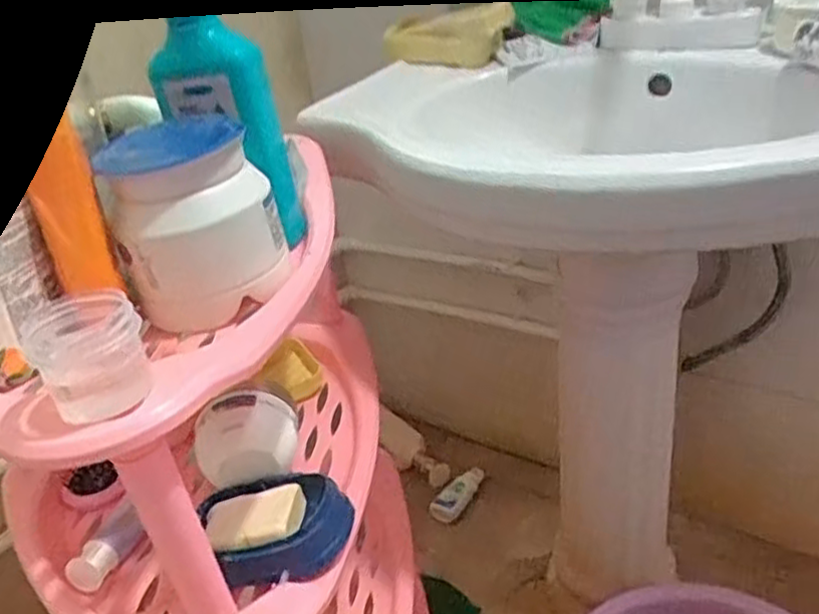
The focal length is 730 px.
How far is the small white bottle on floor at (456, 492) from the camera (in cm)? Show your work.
Edges: (478, 467), (437, 520)
Actual size ≈ 11.3 cm
Apparent size = sqrt((478 - 437)^2 + (520 - 467)^2) = 67 px
Distance from the camera = focal length * actual size / apparent size = 730 * 11.3 / 67 = 123.1 cm
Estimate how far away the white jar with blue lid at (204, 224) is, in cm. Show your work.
Edges: (163, 120), (226, 325)
Actual size ≈ 14.7 cm
Apparent size = sqrt((226 - 163)^2 + (325 - 120)^2) = 214 px
Distance from the camera = focal length * actual size / apparent size = 730 * 14.7 / 214 = 50.1 cm
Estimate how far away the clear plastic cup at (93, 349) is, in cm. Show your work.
Edges: (73, 296), (94, 423)
Actual size ≈ 6.4 cm
Apparent size = sqrt((94 - 73)^2 + (423 - 296)^2) = 129 px
Distance from the camera = focal length * actual size / apparent size = 730 * 6.4 / 129 = 36.2 cm
